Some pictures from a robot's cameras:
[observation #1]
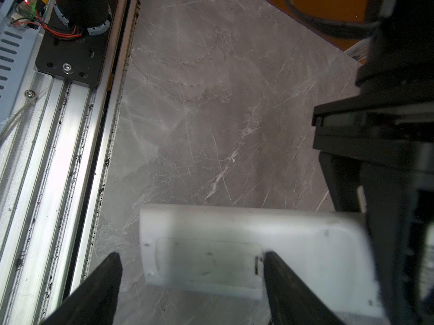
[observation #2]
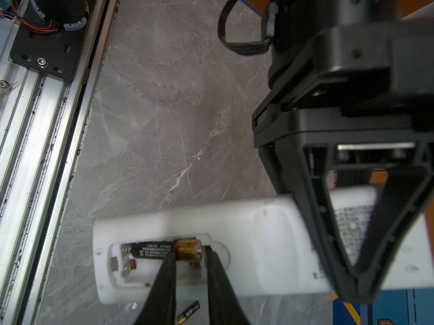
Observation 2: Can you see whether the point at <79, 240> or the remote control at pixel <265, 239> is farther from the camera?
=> The point at <79, 240> is deeper.
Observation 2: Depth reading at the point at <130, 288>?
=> It's about 0.102 m away.
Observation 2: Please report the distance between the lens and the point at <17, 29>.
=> The point at <17, 29> sits about 0.211 m away.
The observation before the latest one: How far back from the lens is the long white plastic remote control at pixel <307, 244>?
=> The camera is 0.097 m from the long white plastic remote control at pixel <307, 244>.
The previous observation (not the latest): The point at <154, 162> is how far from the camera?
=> Looks like 0.259 m.
